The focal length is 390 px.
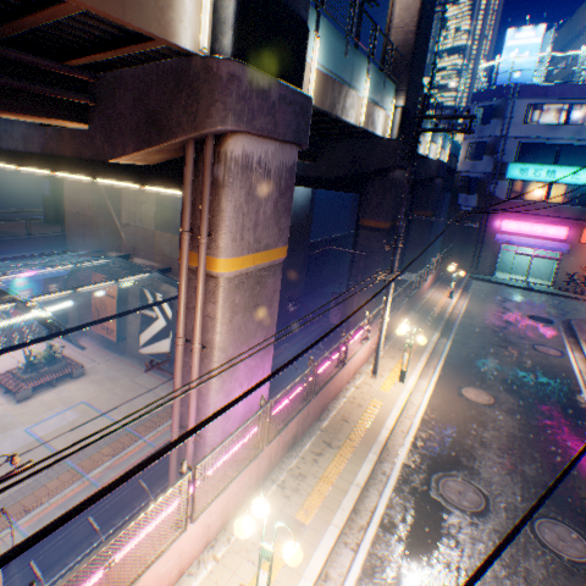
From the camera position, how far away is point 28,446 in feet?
57.3

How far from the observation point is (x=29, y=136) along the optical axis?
10.4 meters

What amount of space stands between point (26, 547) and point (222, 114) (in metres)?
7.65

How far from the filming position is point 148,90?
26.4 feet

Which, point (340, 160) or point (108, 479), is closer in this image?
point (108, 479)

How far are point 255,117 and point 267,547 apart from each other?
26.1 feet

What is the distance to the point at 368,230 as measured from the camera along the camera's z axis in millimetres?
21376

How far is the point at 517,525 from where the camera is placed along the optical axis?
271 cm

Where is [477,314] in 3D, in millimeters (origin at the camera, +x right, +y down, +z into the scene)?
(11284, 1168, 25370)

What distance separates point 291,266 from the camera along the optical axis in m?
33.9

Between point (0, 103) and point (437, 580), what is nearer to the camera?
point (0, 103)

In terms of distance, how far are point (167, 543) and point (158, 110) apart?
27.0 feet

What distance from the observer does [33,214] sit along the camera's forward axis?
41.1 m

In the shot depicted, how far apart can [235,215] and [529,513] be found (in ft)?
24.0

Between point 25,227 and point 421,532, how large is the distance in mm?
36586

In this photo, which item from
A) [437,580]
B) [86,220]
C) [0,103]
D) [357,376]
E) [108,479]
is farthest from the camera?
[86,220]

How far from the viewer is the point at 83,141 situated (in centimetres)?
936

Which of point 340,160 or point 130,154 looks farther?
point 340,160

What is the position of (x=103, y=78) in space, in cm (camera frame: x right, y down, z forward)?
(-456, -514, 860)

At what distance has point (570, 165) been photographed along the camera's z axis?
1244 inches

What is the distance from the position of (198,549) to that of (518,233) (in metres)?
35.1

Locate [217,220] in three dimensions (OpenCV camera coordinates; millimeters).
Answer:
(-1725, -1668, 8602)

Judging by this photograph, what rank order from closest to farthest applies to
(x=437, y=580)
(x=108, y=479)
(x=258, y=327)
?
1. (x=437, y=580)
2. (x=258, y=327)
3. (x=108, y=479)
